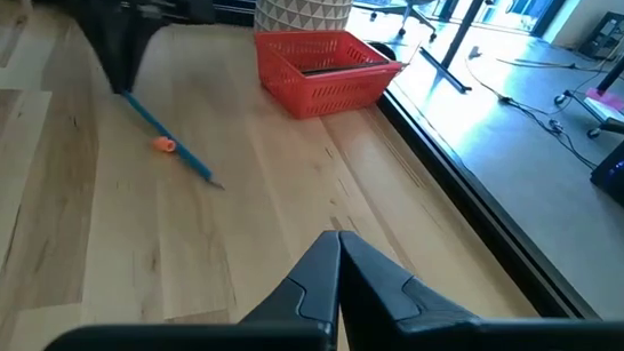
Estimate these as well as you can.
- From the camera's viewpoint, is pixel x=519, y=138 closer in than pixel x=602, y=32? Return a boolean.
= true
- Pixel x=120, y=197 or pixel x=23, y=40: which one is nearer the camera?
= pixel x=120, y=197
- Estimate the distance that separates pixel x=472, y=55 and pixel x=604, y=103. (in meters) Digits only.
= 1.15
- I'd like the distance from the camera to pixel x=534, y=168. (in meters) Digits only.
= 2.28
- the camera and pixel x=604, y=103 less than 4 m apart? Return a boolean.
= true
- Tell me the distance from the viewpoint to pixel x=472, y=55. (in meters) Digits only.
= 3.58
- what's the real distance pixel x=534, y=168 to pixel x=602, y=32
(in meters) Digits only.
= 3.10
